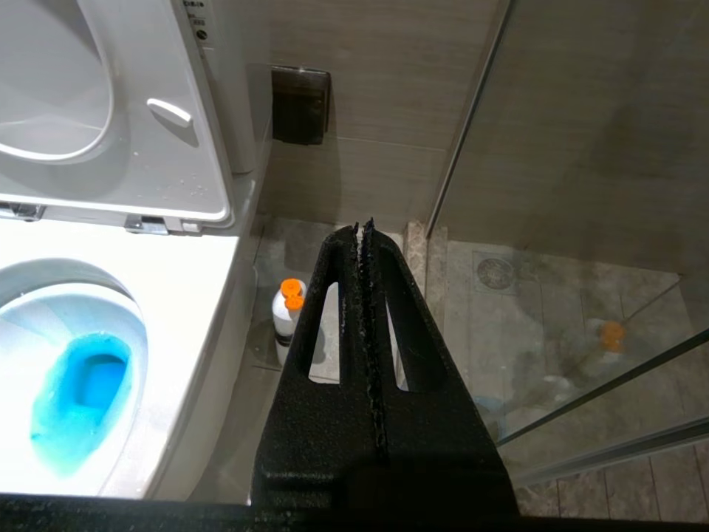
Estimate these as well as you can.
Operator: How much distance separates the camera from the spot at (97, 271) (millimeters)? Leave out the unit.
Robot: 583
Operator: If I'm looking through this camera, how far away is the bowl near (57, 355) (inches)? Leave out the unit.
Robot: 26.4
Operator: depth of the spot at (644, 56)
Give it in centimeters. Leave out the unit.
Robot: 69.0
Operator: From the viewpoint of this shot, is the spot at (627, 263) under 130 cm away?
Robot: yes
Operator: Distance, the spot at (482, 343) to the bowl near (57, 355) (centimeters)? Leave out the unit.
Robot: 77.3
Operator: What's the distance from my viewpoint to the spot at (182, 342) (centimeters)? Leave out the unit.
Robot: 53.6
